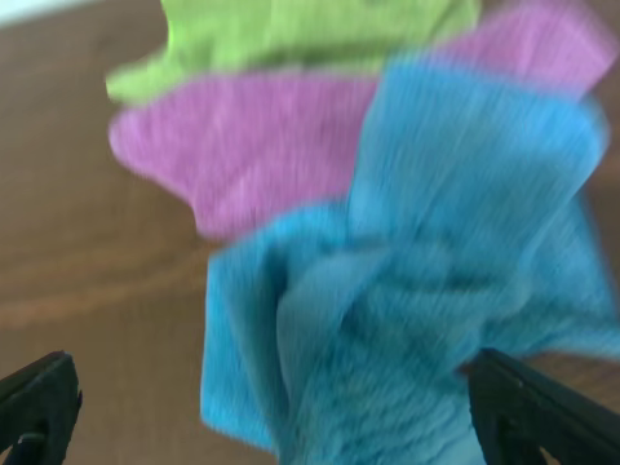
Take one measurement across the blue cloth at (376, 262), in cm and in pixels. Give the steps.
True size ≈ 18.4 cm
Edge pixels: (210, 261), (602, 264)
Size in pixels = √((602 - 210)² + (264 - 261)²) = 392 px
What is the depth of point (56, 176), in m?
0.294
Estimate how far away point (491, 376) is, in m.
0.086
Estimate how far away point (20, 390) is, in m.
0.073
